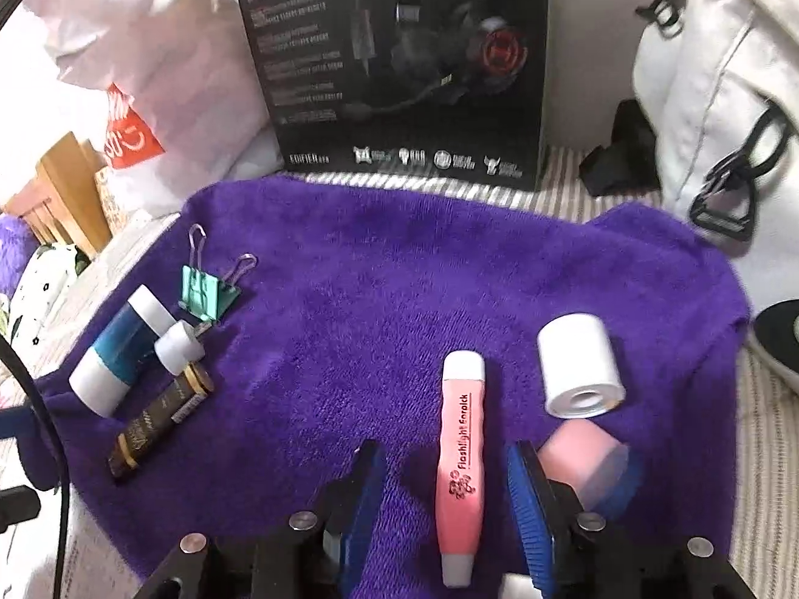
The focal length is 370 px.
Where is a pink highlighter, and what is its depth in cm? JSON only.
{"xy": [464, 373], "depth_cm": 14.2}
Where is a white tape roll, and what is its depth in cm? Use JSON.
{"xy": [582, 384], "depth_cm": 12.1}
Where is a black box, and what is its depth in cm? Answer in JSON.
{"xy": [400, 58], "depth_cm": 17.3}
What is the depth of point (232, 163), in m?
0.250
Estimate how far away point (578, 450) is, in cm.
11.5
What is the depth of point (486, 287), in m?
0.176
